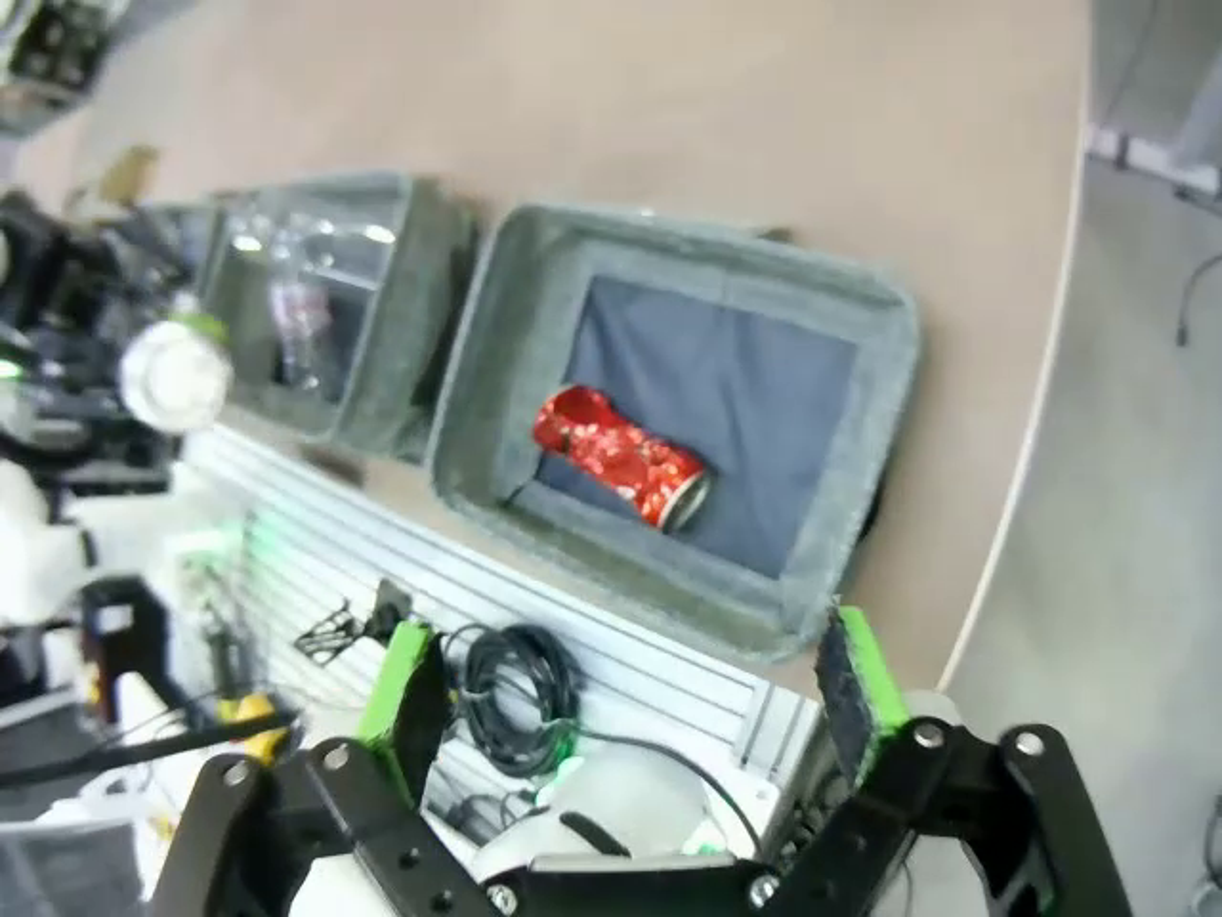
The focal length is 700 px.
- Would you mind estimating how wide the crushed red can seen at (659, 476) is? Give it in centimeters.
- 4.2 centimeters.
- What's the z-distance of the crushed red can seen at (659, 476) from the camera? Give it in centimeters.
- 43.0 centimeters.
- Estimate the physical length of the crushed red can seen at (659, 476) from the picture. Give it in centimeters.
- 12.4 centimeters.
